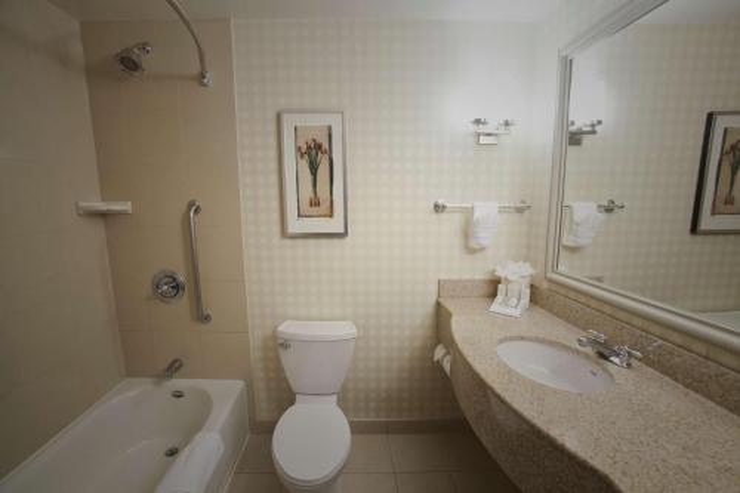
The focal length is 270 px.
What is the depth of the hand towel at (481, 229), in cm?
147.9
